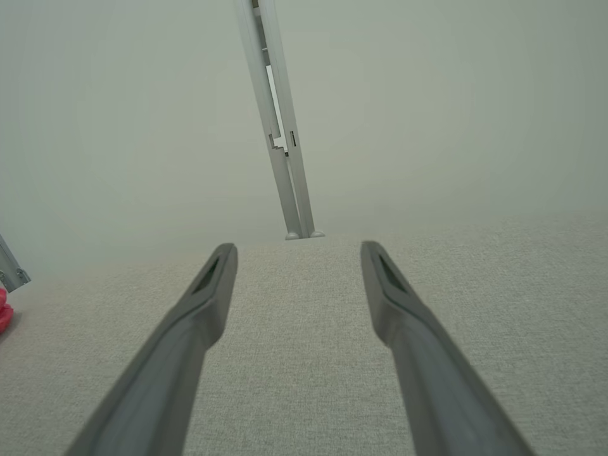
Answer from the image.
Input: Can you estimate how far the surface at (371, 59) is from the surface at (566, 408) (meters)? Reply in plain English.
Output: Roughly 0.636 m.
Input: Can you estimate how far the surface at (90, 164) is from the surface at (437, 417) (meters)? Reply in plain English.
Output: Roughly 1.012 m.
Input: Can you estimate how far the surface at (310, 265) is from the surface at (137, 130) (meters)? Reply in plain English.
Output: Roughly 0.636 m.
